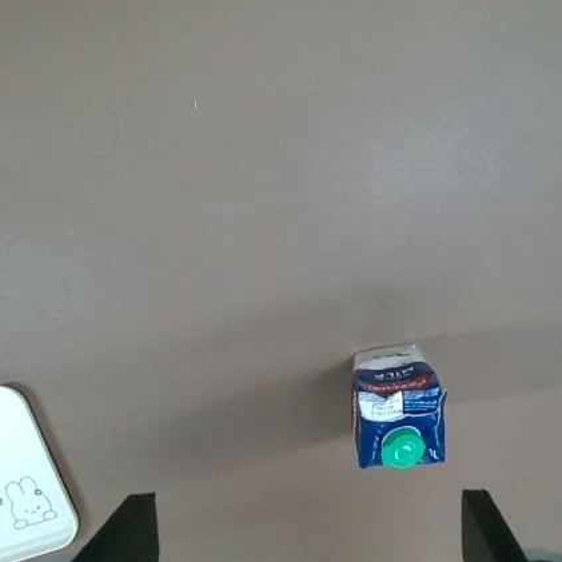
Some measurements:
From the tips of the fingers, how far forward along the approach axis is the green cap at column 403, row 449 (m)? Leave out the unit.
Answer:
0.230
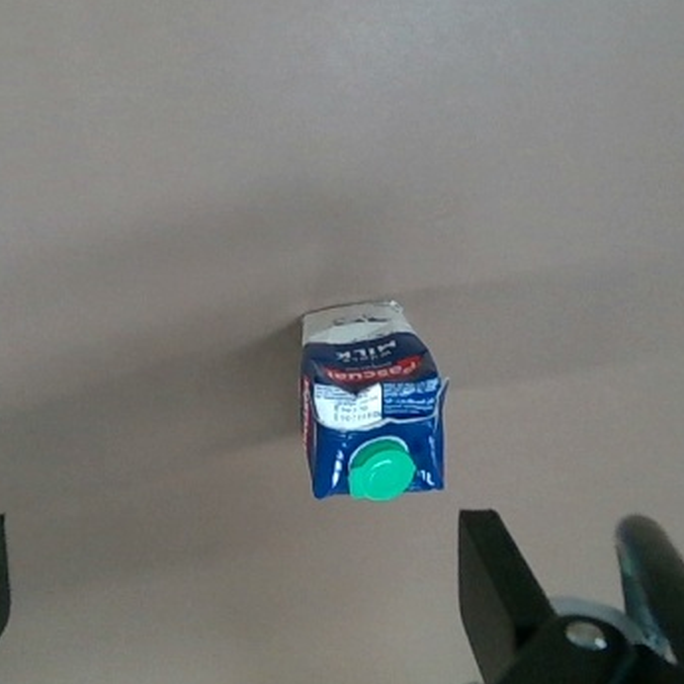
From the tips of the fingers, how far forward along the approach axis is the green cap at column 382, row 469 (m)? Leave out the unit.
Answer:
0.214
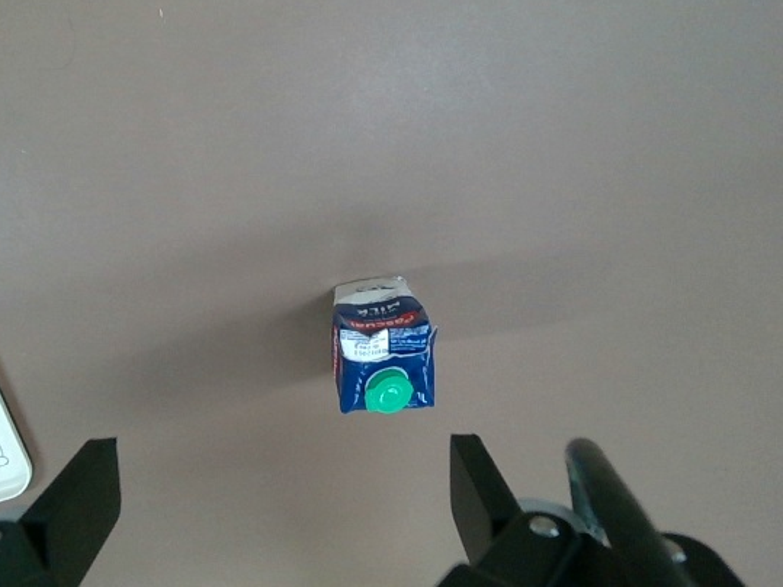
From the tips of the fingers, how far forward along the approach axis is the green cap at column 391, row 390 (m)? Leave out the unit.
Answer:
0.225
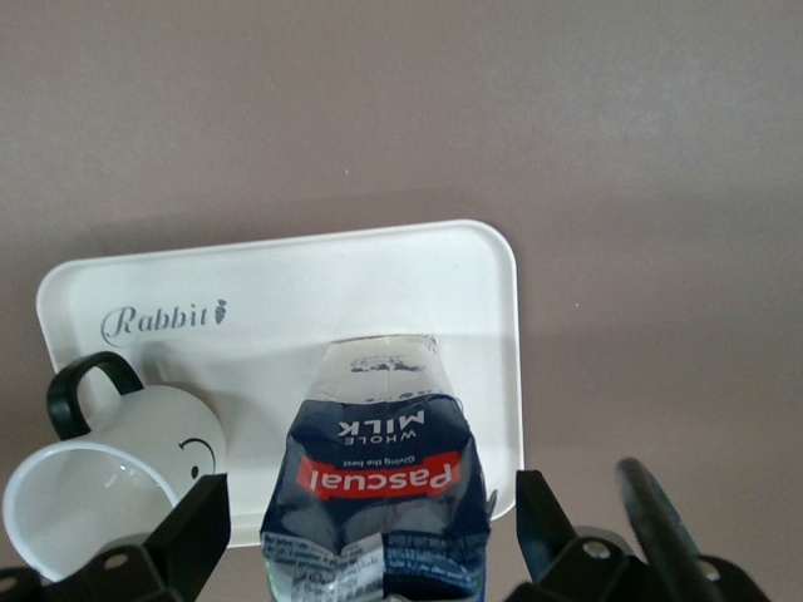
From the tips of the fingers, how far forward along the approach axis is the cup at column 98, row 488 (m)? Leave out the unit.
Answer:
0.138
